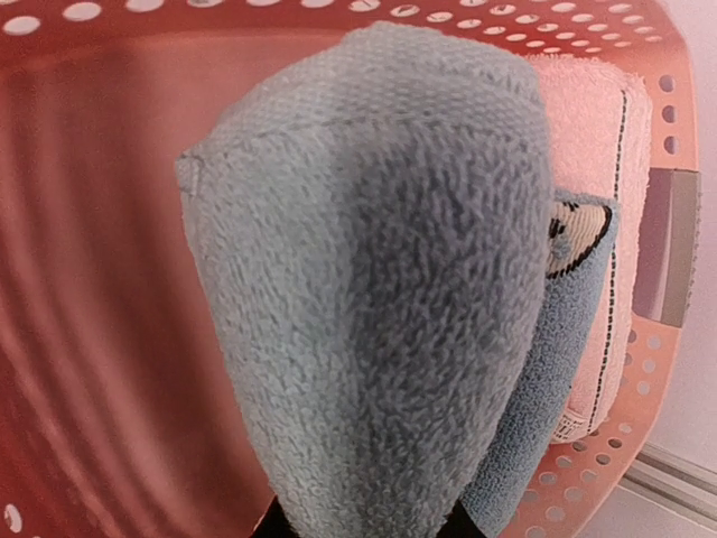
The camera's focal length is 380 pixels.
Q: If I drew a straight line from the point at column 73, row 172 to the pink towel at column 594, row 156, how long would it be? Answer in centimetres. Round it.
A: It's about 16 cm.
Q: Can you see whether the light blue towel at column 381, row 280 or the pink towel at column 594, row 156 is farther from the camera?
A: My answer is the pink towel.
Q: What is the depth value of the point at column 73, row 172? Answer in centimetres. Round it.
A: Depth: 8 cm.
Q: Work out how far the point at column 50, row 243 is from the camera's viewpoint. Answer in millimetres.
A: That's 77 mm.
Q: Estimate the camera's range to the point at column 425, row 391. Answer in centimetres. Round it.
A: The depth is 5 cm.
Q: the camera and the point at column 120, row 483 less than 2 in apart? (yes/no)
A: No.
